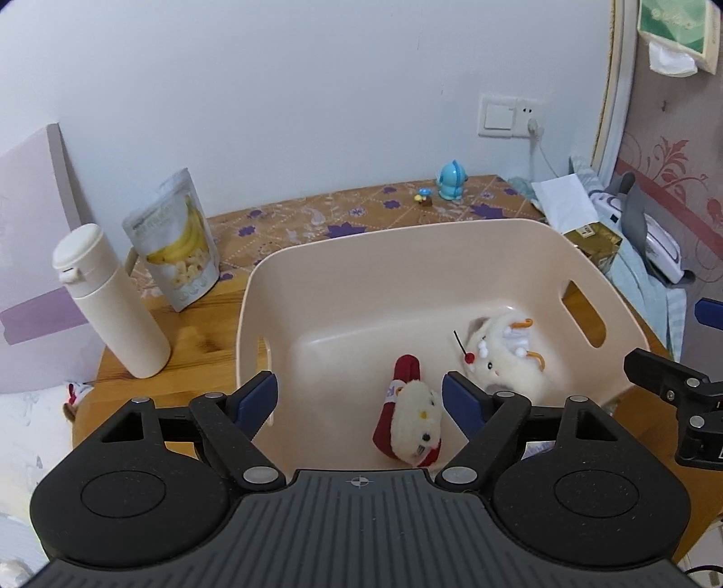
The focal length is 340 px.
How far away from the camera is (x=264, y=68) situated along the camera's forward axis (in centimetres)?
43.0

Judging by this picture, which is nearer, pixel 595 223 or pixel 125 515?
pixel 125 515

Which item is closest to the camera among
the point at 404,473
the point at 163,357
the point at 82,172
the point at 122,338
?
the point at 404,473

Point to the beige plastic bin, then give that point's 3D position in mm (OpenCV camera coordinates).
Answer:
(406, 244), at (43, -48, 309)

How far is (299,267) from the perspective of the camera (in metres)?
0.298

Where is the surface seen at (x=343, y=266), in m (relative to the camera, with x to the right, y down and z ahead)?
(-0.016, -0.028, 0.309)

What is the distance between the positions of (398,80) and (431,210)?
0.241 meters

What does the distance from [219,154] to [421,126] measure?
36.8cm

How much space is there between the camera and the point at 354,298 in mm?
337

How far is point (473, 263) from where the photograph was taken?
33.5 centimetres

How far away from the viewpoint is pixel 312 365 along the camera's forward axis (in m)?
0.335

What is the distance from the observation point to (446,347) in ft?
1.117

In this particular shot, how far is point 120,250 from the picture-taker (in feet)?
1.837

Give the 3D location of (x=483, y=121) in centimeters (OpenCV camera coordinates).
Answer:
(24.6, -34.9, 57.8)

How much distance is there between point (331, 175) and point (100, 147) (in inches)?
17.36

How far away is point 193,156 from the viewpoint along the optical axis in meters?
0.495

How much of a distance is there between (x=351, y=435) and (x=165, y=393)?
0.688 ft

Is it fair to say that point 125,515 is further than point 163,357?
No
